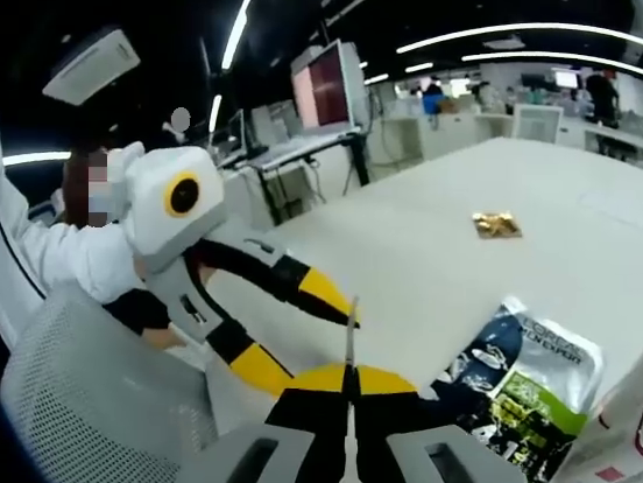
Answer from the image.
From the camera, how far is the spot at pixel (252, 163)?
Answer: 63.4 cm
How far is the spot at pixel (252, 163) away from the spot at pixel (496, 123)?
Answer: 240.9 cm
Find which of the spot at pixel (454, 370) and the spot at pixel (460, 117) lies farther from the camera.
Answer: The spot at pixel (460, 117)
